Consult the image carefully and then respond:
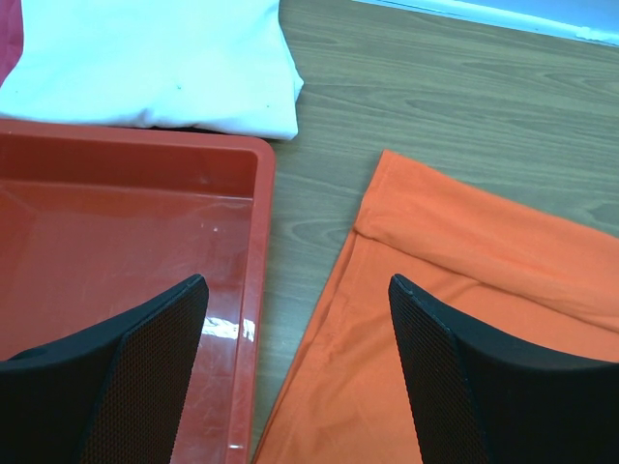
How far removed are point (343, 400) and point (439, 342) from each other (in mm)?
241

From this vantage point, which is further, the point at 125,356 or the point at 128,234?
the point at 128,234

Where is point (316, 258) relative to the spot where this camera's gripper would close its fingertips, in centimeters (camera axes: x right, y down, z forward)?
(1.1, 0.1, 19.8)

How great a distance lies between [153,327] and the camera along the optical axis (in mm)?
100

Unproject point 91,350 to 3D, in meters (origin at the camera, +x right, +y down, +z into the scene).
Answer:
(-0.045, 0.023, 0.076)

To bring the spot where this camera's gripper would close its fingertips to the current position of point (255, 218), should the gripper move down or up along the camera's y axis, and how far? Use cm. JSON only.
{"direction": "up", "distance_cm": 3.2}

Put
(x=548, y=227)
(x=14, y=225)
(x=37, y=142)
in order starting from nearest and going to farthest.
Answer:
(x=37, y=142) → (x=14, y=225) → (x=548, y=227)

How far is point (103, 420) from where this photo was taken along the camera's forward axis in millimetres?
77

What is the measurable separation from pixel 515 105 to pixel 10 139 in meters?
0.486

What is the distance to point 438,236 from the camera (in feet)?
1.172

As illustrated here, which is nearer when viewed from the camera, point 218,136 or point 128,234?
point 218,136

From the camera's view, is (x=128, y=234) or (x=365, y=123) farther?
(x=365, y=123)

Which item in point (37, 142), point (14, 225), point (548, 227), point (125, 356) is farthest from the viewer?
point (548, 227)

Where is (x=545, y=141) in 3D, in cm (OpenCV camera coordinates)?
(25.3, -10.3, 40.6)

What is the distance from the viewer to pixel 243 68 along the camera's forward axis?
0.342m

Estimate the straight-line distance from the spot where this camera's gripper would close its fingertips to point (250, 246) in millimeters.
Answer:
124

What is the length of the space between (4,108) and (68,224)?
10.3 centimetres

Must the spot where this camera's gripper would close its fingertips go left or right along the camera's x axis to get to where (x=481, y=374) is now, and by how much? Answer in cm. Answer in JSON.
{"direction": "right", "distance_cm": 3.7}

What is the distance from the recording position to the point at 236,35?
0.358 metres

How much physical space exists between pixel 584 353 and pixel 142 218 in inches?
16.24

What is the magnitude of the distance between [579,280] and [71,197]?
0.479 meters

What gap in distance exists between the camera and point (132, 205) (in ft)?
1.145

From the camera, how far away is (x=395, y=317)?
0.462 ft

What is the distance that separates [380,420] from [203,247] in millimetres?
209

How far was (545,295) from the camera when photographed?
336 millimetres

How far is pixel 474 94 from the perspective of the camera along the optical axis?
0.423m

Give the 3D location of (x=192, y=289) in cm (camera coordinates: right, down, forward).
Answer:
(-4.2, 1.9, 13.2)
